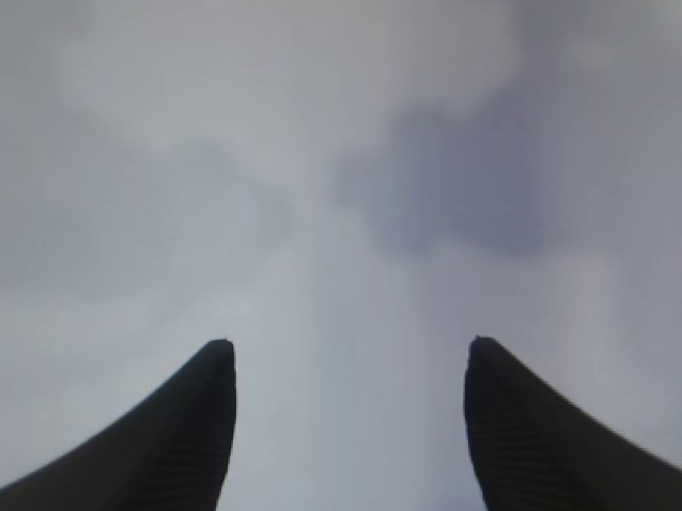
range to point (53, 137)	22.8 centimetres
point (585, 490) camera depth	6.7 centimetres
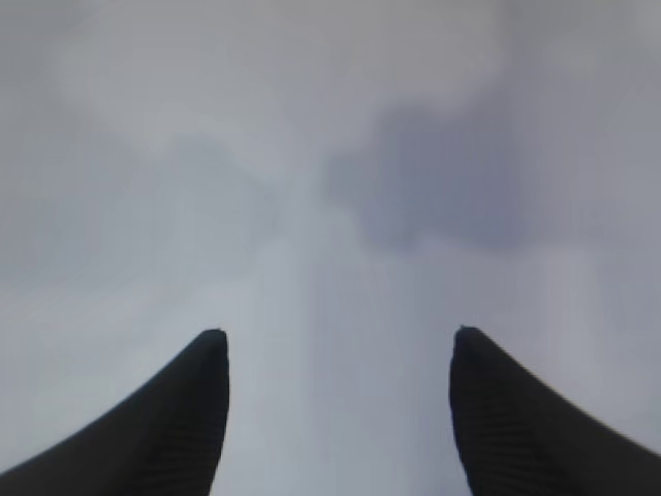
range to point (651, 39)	22.9 centimetres
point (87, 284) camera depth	23.3 centimetres
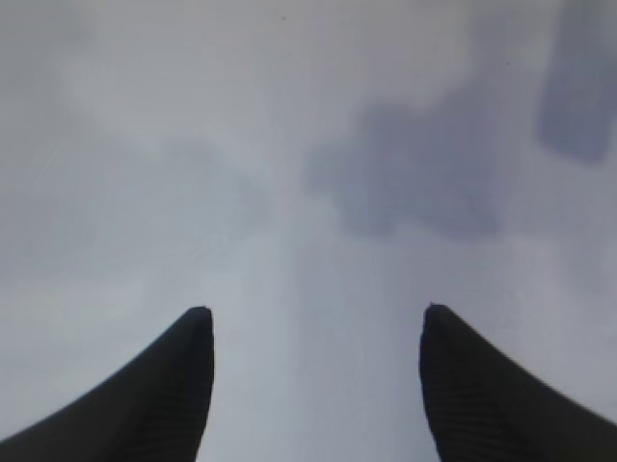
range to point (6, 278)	23.7 centimetres
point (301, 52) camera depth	23.2 centimetres
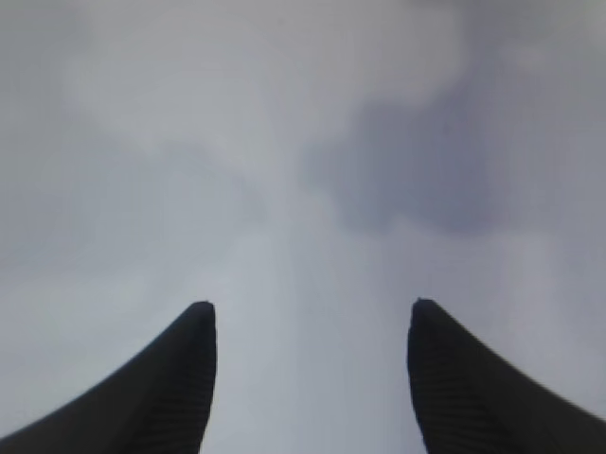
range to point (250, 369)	23.7 centimetres
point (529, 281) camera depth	23.3 centimetres
